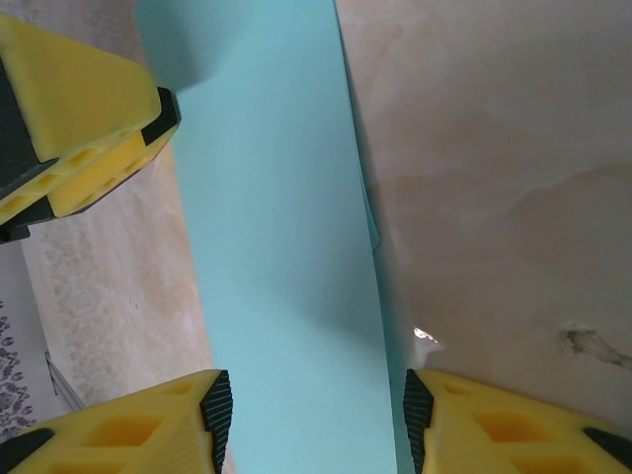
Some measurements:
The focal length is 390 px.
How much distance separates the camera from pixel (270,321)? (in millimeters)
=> 135 millimeters.
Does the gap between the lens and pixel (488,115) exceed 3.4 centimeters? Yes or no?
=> Yes.
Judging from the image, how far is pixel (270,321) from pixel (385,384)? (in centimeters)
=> 4.8 centimeters.
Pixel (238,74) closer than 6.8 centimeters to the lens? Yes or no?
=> No.
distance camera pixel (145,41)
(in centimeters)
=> 15.6 centimeters.
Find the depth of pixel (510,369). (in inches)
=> 3.1 inches.
